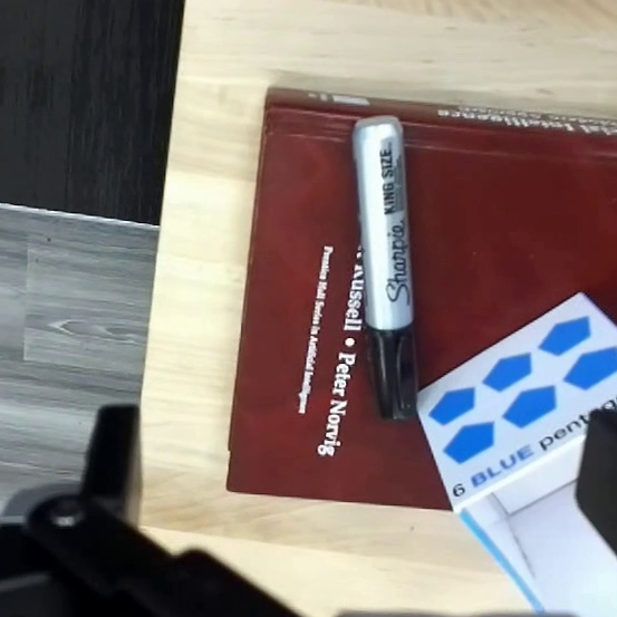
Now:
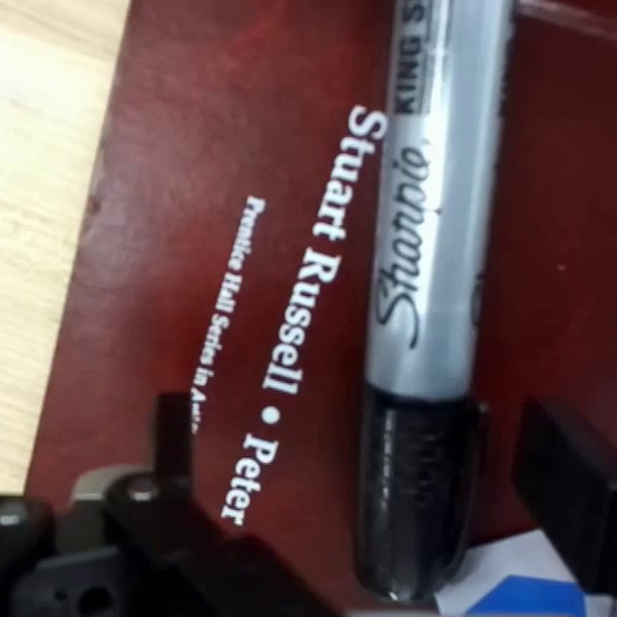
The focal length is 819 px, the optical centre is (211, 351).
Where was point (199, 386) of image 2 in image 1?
[313, 335]
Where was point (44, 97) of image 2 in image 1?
[206, 202]
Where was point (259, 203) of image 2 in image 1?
[330, 248]
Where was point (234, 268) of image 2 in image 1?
[322, 279]
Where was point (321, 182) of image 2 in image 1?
[356, 235]
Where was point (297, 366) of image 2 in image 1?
[358, 317]
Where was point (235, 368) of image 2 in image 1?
[329, 323]
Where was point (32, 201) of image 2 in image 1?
[207, 253]
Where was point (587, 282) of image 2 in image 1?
[486, 257]
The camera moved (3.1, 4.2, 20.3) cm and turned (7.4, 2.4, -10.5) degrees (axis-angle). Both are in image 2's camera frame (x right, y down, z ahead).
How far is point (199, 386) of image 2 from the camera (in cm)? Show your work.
Same point in image 1: (313, 335)
Lens distortion: small
With the camera's turn undone = (313, 335) rotated by (-7.4, -2.4, 10.5) degrees = (271, 456)
Shift in x = 271 - 199 = 72 px
Pixels from centre = 271 - 211 = 60 px
Depth = (focal length * move right - pixels from centre * move ahead) / shift = (819 * 3.1 - 60 * 20.3) / 72 = (2538.9 - 1218) / 72 = 1320.9 / 72 = 18.3 cm
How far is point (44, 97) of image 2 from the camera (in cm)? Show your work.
Same point in image 1: (206, 202)
Lens distortion: small
With the camera's turn undone = (206, 202) rotated by (-7.4, -2.4, 10.5) degrees = (189, 307)
Shift in y = 307 - 97 = 210 px
Pixels from centre = 307 - 351 = -44 px
Depth = (focal length * move down - pixels from centre * move ahead) / shift = (819 * 4.2 - (-44) * 20.3) / 210 = (3439.8 - (-893.2)) / 210 = 4333 / 210 = 20.6 cm
